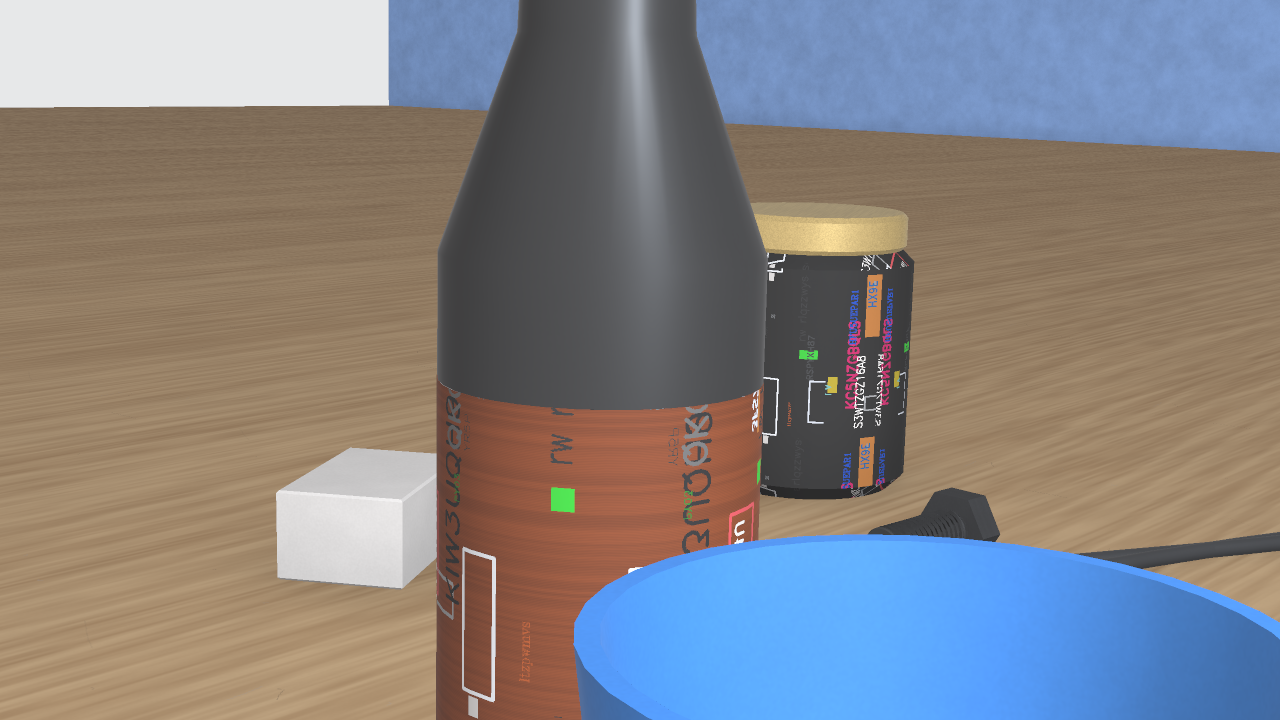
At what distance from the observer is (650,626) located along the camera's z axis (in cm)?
21.1

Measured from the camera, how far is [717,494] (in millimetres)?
290

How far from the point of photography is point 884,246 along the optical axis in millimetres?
662

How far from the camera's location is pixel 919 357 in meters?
1.010

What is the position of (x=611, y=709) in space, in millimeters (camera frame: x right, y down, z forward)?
(-3, 36, 172)

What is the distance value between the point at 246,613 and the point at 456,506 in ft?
0.819

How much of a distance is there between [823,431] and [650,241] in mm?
395

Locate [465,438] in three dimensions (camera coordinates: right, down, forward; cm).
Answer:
(-3.0, 1.4, 29.0)

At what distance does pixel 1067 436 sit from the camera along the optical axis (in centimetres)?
80.1

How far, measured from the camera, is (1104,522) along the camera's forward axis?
0.649 meters

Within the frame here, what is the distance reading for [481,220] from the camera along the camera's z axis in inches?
11.20

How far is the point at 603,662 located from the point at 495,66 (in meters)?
5.449

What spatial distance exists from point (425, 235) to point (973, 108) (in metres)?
2.979

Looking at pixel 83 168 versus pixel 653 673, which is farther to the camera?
pixel 83 168

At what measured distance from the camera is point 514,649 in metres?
0.289

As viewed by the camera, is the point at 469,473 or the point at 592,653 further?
the point at 469,473

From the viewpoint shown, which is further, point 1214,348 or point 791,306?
point 1214,348

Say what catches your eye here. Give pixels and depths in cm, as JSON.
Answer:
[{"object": "jar", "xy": [834, 348], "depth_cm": 65.7}]
